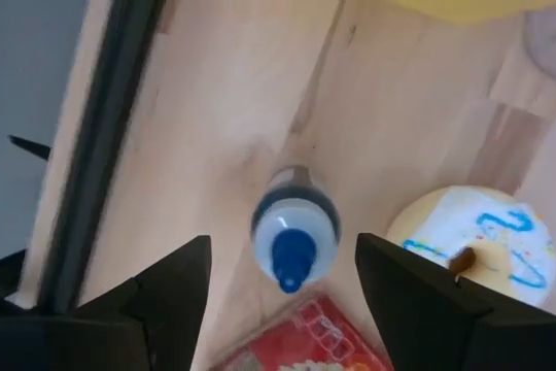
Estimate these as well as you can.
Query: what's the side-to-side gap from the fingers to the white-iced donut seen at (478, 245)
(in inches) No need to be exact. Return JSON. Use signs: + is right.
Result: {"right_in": 4}
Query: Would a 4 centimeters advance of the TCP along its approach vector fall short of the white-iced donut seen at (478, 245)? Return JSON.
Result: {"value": true}
